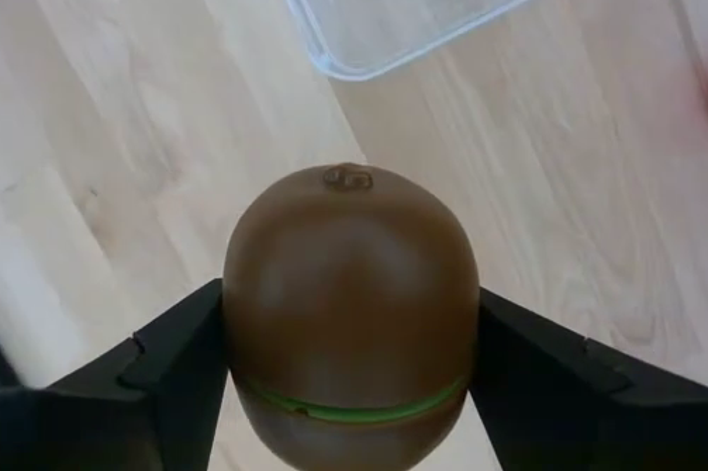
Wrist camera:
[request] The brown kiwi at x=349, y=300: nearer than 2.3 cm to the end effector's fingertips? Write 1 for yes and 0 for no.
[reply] 0
